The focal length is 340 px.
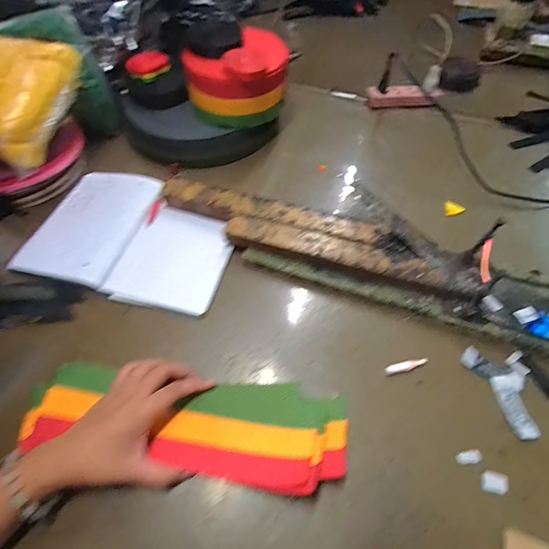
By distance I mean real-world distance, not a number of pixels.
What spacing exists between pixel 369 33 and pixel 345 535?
1080mm

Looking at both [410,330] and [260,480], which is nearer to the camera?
[260,480]

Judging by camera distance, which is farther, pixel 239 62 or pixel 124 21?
pixel 124 21

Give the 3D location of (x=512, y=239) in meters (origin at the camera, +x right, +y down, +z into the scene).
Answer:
(0.356, -0.052, 0.507)

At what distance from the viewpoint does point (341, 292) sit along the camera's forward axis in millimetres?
434

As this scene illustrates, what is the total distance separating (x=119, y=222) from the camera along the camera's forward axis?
19.44 inches

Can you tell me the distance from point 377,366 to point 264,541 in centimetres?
20.5

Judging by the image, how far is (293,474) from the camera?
1.005 ft

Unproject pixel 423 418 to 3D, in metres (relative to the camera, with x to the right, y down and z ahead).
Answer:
(0.160, 0.155, 0.366)

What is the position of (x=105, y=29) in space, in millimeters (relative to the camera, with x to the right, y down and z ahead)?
(-285, -412, 566)

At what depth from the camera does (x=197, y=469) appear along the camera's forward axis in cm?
33.1

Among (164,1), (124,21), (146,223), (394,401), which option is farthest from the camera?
(164,1)

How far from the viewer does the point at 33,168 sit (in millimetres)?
500

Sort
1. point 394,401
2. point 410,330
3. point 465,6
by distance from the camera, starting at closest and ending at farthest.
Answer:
point 394,401
point 410,330
point 465,6

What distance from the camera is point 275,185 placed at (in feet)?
1.850

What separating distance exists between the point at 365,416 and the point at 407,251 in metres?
0.211

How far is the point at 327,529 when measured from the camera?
0.310 metres

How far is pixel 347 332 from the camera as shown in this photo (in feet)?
1.357

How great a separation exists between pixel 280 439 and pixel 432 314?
23.2 cm

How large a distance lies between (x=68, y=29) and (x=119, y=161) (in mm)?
213

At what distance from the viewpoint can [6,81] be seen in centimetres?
45.4

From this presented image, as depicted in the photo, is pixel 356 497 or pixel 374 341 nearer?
pixel 356 497

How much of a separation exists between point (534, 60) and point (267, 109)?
2.197ft
